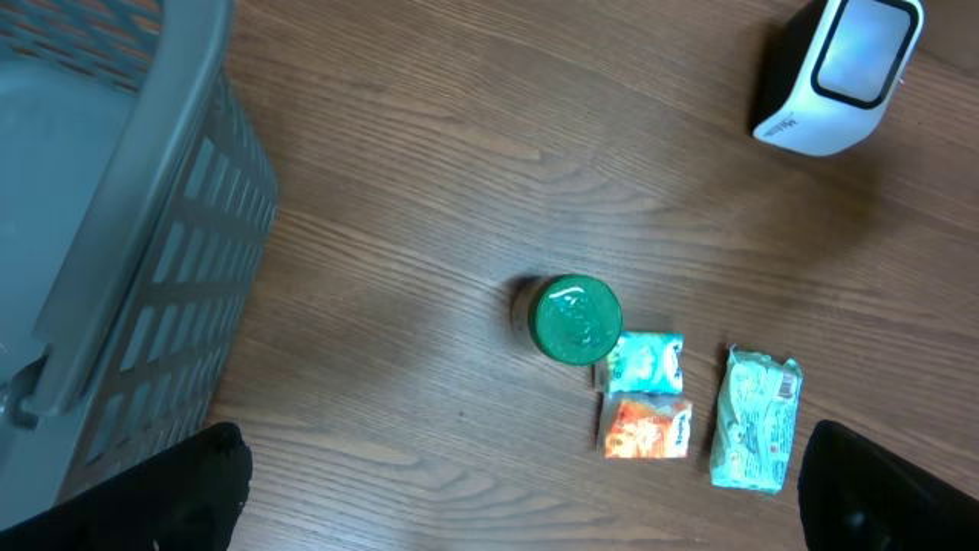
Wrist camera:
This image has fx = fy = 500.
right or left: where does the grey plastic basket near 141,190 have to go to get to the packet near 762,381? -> right
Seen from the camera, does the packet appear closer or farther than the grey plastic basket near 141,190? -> farther
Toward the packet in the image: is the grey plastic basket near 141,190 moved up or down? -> down
